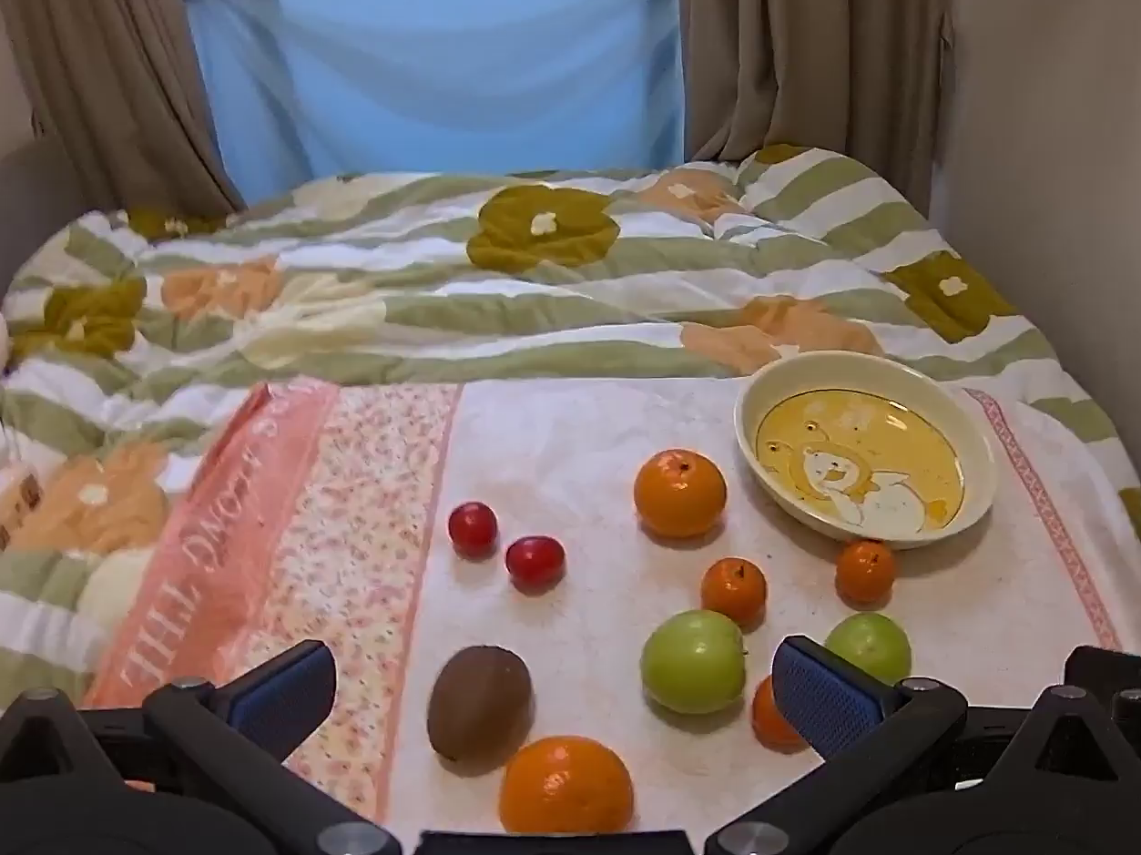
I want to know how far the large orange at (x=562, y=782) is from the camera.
269 millimeters
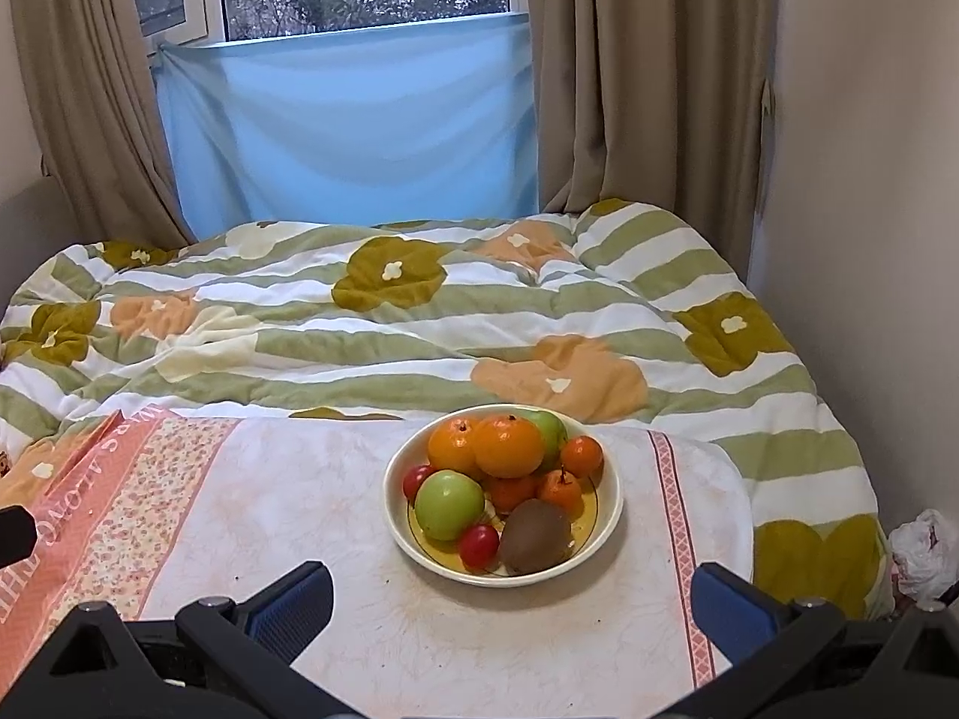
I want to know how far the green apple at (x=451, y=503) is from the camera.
420 millimeters
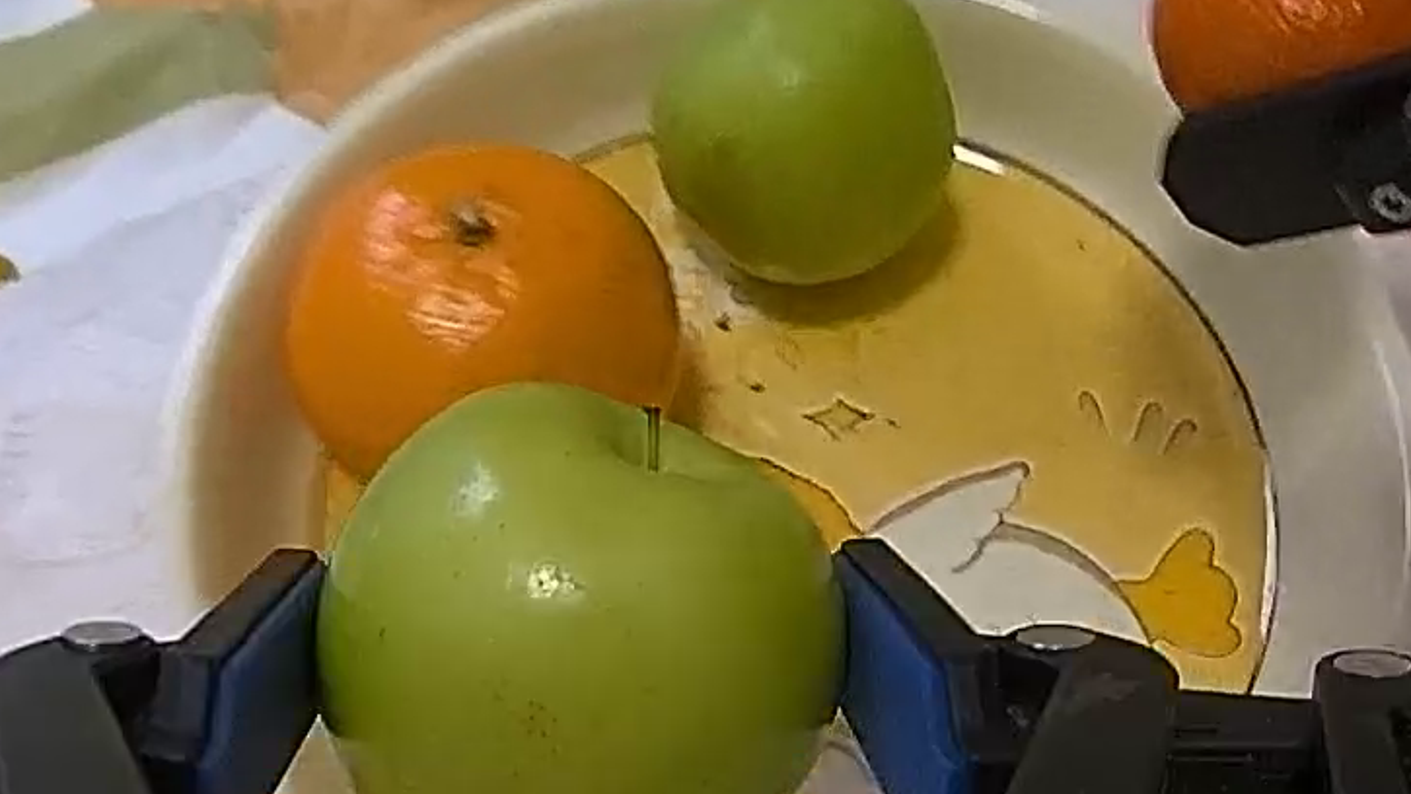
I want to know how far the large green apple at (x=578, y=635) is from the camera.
119 millimeters
